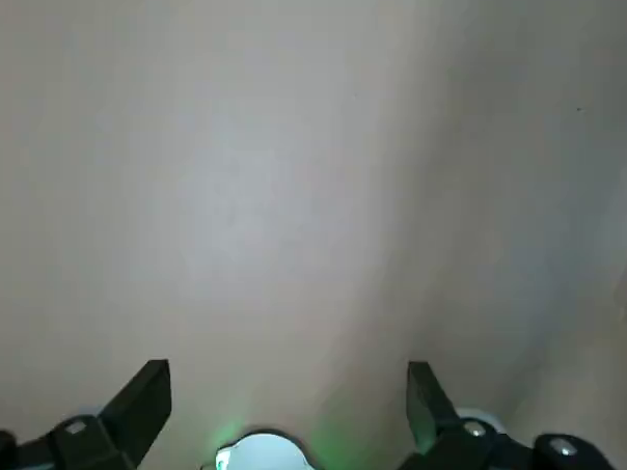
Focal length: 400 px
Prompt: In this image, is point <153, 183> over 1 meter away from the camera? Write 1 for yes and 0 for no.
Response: 0

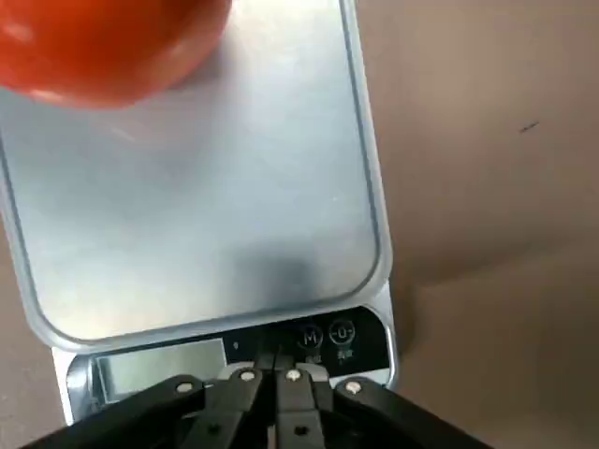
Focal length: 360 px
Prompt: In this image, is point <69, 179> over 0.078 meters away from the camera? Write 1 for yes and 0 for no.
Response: 1

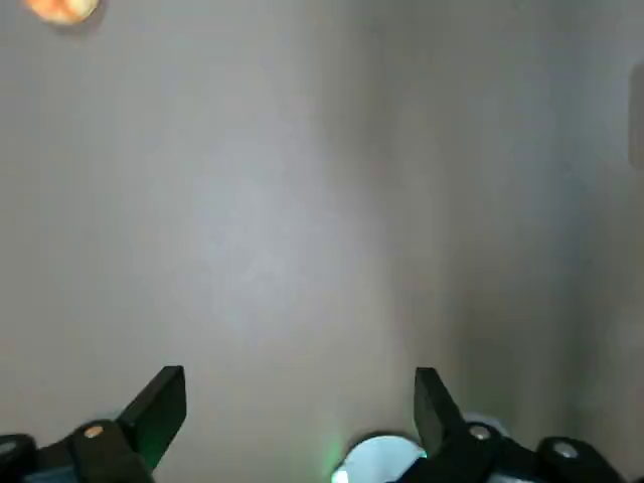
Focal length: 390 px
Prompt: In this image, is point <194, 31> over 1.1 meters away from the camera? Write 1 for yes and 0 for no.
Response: 0

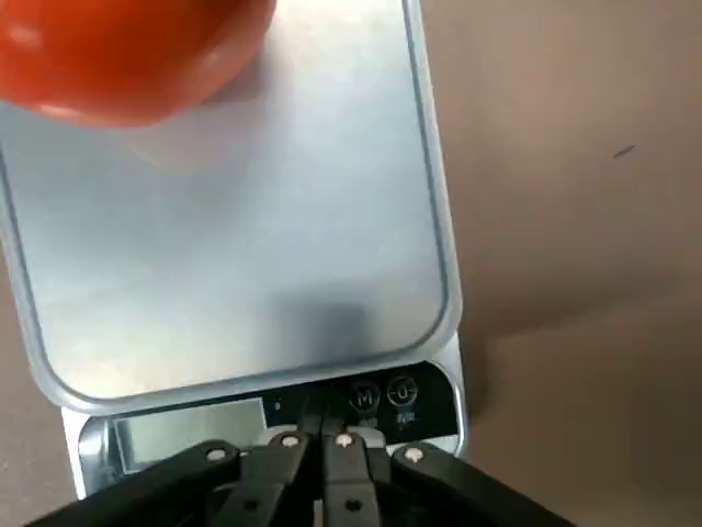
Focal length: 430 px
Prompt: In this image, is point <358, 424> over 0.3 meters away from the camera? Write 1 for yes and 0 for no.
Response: 0

